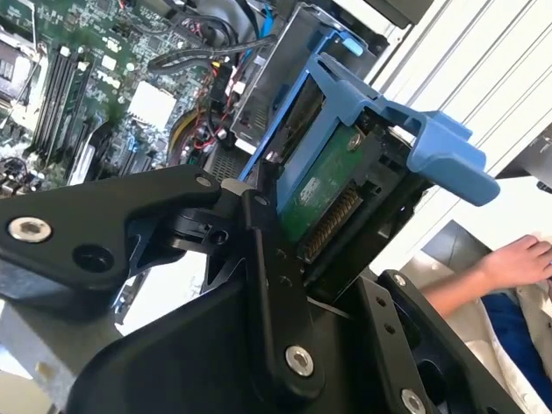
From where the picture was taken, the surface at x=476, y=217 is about 64.4 centimetres away.
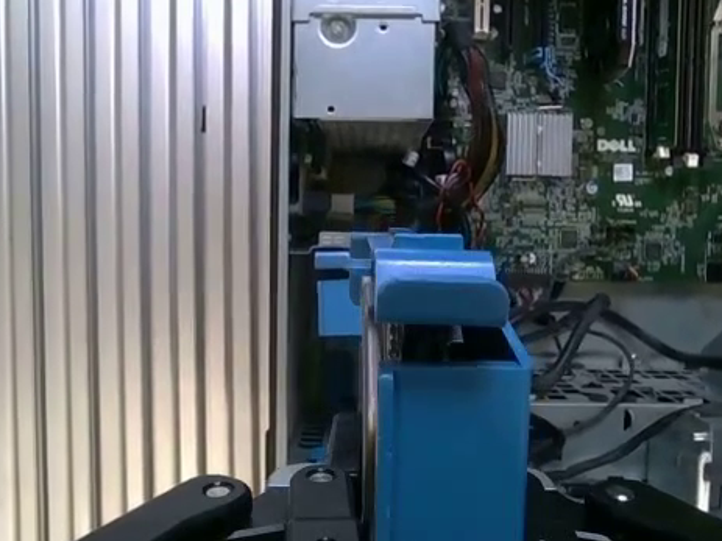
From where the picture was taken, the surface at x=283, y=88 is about 26.6 centimetres away.
